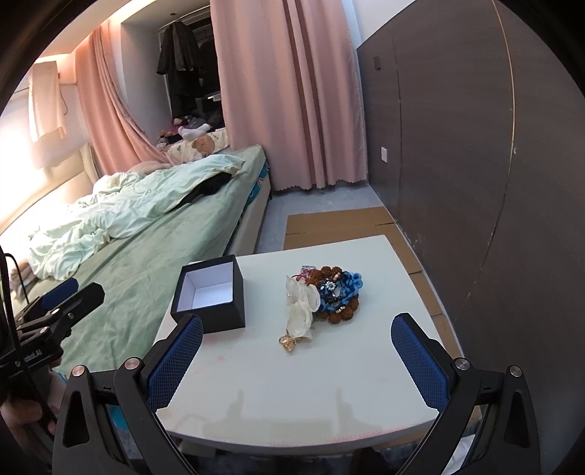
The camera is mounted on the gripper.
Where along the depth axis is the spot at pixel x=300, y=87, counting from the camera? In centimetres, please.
129.8cm or so.
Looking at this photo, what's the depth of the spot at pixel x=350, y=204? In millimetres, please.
About 1552mm from the camera.
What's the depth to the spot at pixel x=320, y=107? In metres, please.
The camera is 1.363m from the spot at pixel x=320, y=107.
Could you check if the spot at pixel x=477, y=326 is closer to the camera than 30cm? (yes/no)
No.
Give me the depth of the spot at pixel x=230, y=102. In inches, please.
Its depth is about 54.6in.
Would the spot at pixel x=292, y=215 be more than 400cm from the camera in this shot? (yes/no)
No.
